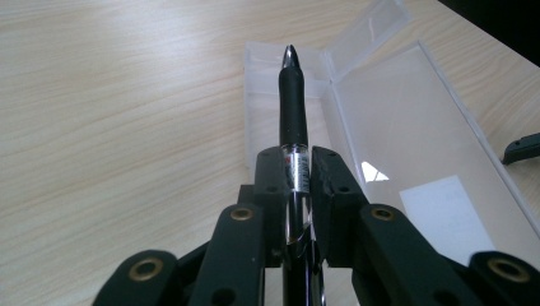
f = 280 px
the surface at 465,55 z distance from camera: 34 cm
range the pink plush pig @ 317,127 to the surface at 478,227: not in view
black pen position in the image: 293,115
